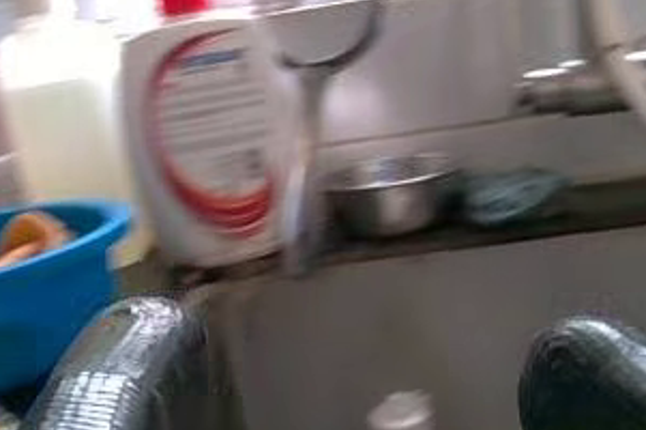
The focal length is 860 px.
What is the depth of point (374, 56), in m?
0.50
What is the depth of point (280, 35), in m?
0.48
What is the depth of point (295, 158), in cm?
47.5
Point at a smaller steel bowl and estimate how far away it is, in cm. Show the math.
Position in the image: (385, 196)
Opposite edges: (333, 208), (458, 183)
Apparent size = sqrt((458 - 333)^2 + (208 - 183)^2) = 127 px
True size ≈ 7.0 cm
Distance = focal length * true size / apparent size = 860 * 7.0 / 127 = 47.4 cm
